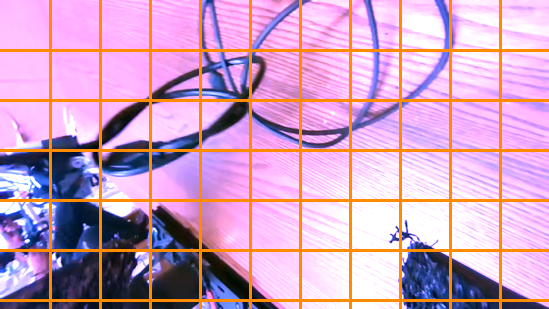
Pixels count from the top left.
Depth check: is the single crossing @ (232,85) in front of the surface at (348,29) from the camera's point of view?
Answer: Nope
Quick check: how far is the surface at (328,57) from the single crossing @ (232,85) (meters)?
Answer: About 0.115 m
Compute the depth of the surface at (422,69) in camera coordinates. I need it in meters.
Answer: About 0.179 m
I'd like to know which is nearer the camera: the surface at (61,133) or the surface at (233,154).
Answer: The surface at (233,154)
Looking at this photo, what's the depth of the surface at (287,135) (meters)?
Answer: About 0.269 m
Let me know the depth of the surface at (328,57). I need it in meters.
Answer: About 0.217 m
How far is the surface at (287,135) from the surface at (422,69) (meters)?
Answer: About 0.127 m
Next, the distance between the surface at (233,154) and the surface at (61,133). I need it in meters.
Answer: About 0.632 m
